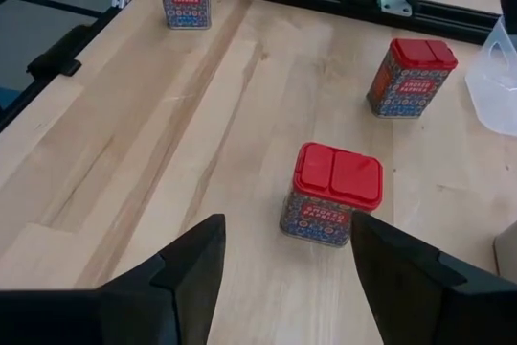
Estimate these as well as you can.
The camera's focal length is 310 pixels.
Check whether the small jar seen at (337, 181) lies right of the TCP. yes
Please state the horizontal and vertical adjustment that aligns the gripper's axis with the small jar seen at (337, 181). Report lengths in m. right: 0.05 metres, down: 0.03 metres
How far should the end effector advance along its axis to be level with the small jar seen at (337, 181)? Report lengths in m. 0.11 metres
